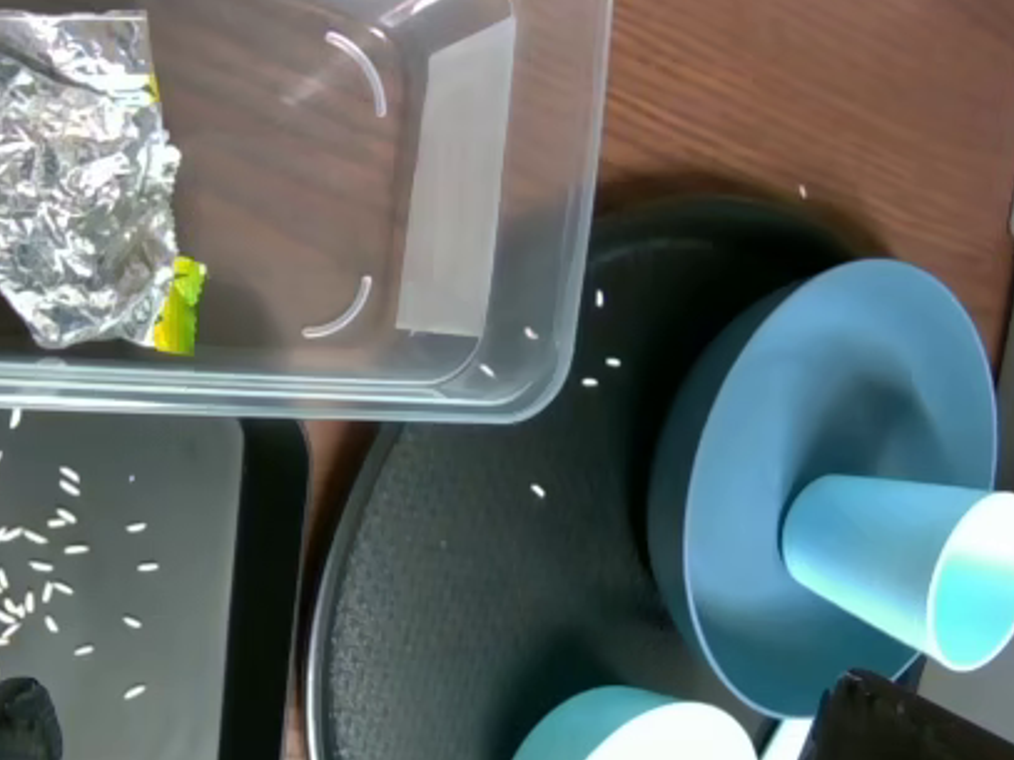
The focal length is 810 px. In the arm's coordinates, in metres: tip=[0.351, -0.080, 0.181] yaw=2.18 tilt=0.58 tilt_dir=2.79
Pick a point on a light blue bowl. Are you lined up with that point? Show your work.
Light blue bowl: pixel (840, 382)
Going straight down, the gripper lands at: (157, 464)
Error right in the image ≈ 0.320 m
Error up in the image ≈ 0.020 m
Image right, in the arm's axes = (cos(yaw), sin(yaw)) = (cos(2.18), sin(2.18)) = (-0.572, 0.820)
Image up, in the arm's axes = (-sin(yaw), cos(yaw)) = (-0.820, -0.572)
Move = error right × image right + error up × image up = 0.320 × (-0.572, 0.820) + 0.020 × (-0.820, -0.572) = (-0.199, 0.251) m
Target = tip + move = (0.351, -0.080) + (-0.199, 0.251) = (0.152, 0.171) m
Distance to move = √((-0.199)² + 0.251²) = 0.320 m
Lined up (within 0.02 m)? 0.320 ≥ 0.02, so no
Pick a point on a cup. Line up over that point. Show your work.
Cup: pixel (913, 551)
Going straight down, the gripper lands at: (157, 464)
Error right in the image ≈ 0.278 m
Error up in the image ≈ -0.043 m
Image right, in the arm's axes = (cos(yaw), sin(yaw)) = (cos(2.18), sin(2.18)) = (-0.572, 0.820)
Image up, in the arm's axes = (-sin(yaw), cos(yaw)) = (-0.820, -0.572)
Move = error right × image right + error up × image up = 0.278 × (-0.572, 0.820) + (-0.043) × (-0.820, -0.572) = (-0.124, 0.253) m
Target = tip + move = (0.351, -0.080) + (-0.124, 0.253) = (0.227, 0.173) m
Distance to move = √((-0.124)² + 0.253²) = 0.282 m
Lined up already (within 0.02 m)? 0.282 ≥ 0.02, so no
